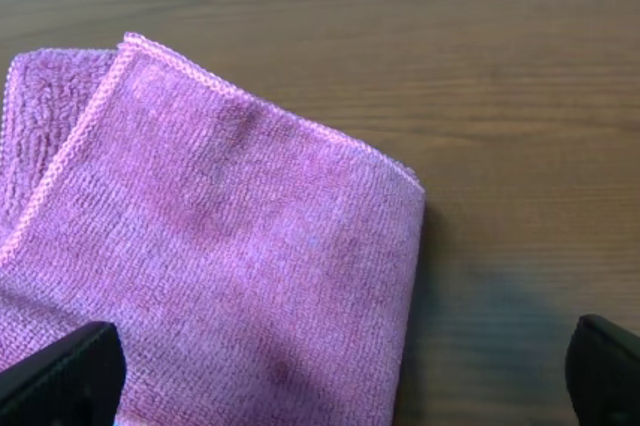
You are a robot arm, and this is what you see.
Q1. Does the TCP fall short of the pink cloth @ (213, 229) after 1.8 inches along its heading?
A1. Yes

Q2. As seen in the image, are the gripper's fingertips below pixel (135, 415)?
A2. No

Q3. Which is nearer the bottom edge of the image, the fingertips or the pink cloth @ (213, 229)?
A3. The fingertips

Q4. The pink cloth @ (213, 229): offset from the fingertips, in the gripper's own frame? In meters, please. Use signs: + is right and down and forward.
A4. [-0.043, 0.023, 0.075]

